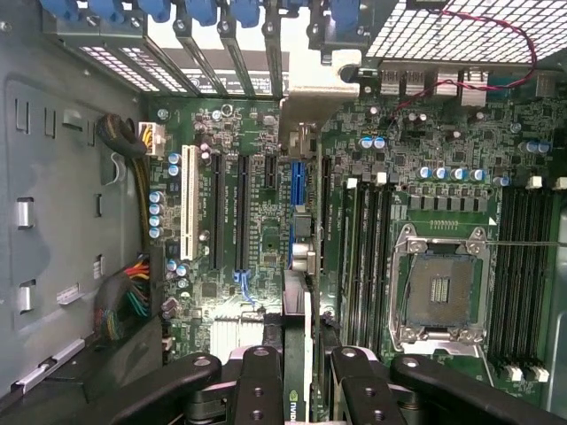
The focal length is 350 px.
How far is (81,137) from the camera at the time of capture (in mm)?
194

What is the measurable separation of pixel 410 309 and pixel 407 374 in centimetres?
19.3

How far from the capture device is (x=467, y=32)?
0.182 m

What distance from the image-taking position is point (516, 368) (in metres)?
0.265

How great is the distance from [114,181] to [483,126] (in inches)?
10.66

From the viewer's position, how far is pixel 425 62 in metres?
0.227

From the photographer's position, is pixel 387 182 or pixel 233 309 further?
pixel 233 309

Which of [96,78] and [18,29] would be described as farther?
[96,78]

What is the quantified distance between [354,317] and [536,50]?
214 millimetres

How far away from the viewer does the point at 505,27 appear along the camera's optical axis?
0.171 metres

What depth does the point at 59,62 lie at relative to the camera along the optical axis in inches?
6.77

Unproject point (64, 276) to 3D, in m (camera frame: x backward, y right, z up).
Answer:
(-0.184, -0.116, -0.032)

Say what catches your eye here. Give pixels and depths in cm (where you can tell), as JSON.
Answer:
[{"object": "gpu", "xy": [305, 350]}, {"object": "bare CPU socket", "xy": [440, 288], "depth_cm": 27.4}]

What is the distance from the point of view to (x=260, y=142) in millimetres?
268

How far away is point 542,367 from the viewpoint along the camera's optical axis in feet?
0.881

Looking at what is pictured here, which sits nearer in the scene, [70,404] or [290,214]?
[70,404]

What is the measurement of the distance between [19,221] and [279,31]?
14.4cm

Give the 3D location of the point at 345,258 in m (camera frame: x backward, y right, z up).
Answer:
(-0.271, 0.048, -0.033)
